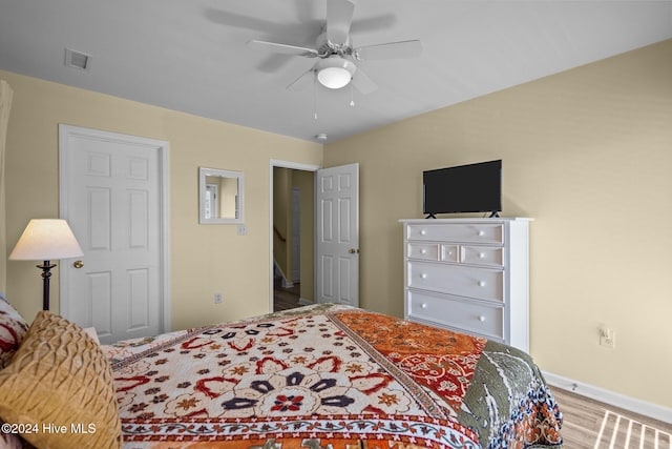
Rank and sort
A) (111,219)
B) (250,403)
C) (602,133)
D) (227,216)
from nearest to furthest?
1. (250,403)
2. (602,133)
3. (111,219)
4. (227,216)

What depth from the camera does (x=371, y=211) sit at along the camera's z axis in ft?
13.6

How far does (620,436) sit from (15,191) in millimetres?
4750

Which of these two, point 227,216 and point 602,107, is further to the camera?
point 227,216

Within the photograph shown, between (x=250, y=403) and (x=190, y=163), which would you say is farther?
(x=190, y=163)

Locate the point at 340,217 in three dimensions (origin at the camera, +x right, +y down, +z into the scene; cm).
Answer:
(7, -10, 439)

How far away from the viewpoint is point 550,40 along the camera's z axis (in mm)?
2162

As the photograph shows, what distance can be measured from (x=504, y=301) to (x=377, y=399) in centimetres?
191

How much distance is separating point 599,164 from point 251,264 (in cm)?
364

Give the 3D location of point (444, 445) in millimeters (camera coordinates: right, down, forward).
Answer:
(322, 653, 938)

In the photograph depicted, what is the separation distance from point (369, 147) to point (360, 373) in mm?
3332

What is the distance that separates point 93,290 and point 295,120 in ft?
8.89

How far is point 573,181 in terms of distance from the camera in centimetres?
254

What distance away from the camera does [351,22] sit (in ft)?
6.20

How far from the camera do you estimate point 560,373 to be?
2.60 metres

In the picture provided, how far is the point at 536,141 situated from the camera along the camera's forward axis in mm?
2744

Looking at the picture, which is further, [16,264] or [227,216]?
[227,216]

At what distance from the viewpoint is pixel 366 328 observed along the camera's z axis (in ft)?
6.06

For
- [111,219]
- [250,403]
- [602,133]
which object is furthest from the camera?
[111,219]

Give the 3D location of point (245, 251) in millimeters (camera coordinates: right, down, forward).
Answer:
(-1155, 347, 4031)

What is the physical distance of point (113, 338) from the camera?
3.12 m

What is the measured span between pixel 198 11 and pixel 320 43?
0.72 metres

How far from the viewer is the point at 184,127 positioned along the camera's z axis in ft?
11.6
